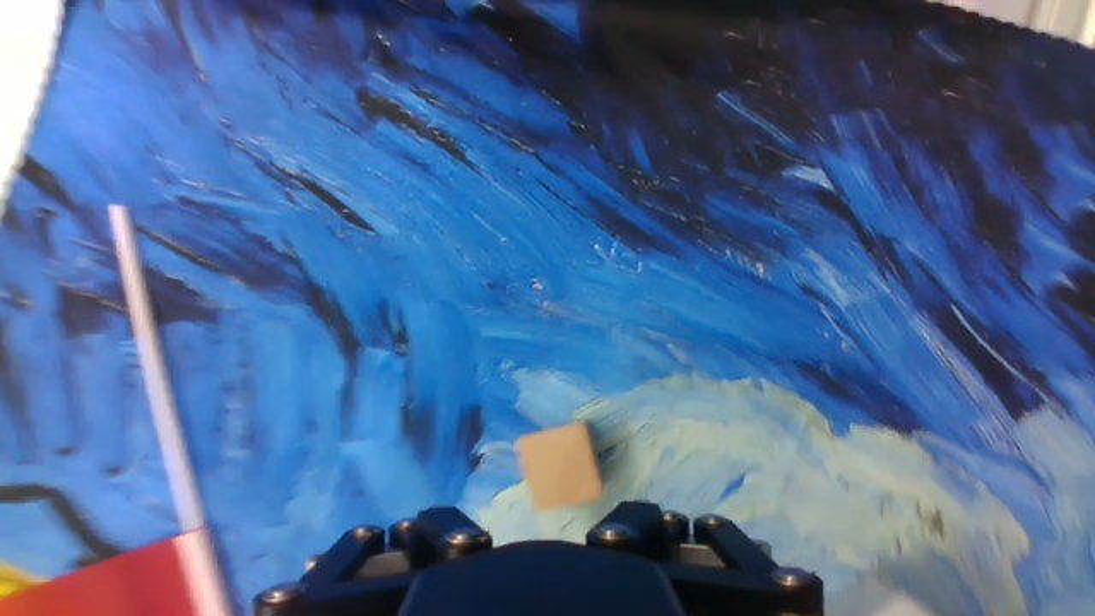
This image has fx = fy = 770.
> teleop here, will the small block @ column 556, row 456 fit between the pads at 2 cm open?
Nope.
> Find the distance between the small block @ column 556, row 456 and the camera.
0.32 m.
